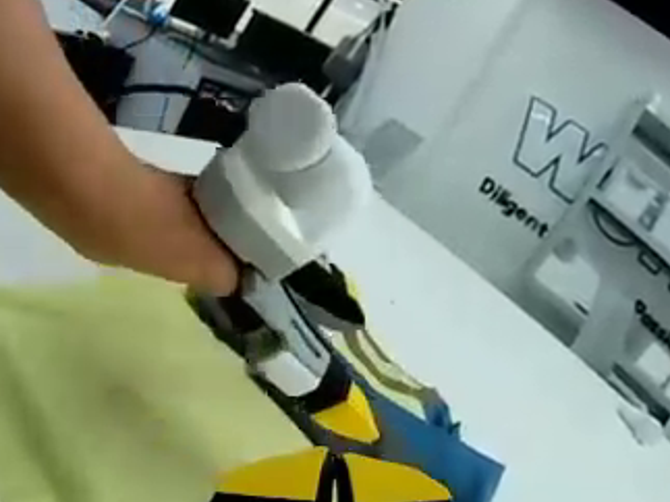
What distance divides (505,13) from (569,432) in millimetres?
2539

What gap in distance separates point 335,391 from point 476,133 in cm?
274.6

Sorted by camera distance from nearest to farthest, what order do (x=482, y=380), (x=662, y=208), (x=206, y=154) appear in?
(x=482, y=380) → (x=206, y=154) → (x=662, y=208)

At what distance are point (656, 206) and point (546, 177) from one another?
0.805 meters

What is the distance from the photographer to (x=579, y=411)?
704mm

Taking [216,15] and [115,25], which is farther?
[216,15]

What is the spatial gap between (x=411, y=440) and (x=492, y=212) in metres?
2.520

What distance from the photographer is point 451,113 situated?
2.519 meters

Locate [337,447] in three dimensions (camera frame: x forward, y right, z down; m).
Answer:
(0.322, 0.002, 0.155)

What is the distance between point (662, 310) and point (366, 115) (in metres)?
2.301

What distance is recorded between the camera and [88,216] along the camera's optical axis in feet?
0.549

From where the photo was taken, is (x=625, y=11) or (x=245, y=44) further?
(x=245, y=44)

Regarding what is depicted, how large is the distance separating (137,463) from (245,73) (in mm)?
2456

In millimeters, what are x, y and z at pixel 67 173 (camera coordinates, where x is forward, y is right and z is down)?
(155, -110, -32)

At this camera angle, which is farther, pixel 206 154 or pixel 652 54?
pixel 652 54

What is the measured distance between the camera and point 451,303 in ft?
2.643

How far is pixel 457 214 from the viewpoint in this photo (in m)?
2.774

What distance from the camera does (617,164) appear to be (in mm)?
1855

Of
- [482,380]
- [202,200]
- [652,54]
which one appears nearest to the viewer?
[202,200]

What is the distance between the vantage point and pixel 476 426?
47.3cm

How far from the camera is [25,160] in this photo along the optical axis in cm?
14.2

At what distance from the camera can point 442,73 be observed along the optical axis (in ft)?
8.155

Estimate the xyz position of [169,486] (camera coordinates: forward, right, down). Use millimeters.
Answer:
(217, -96, 138)
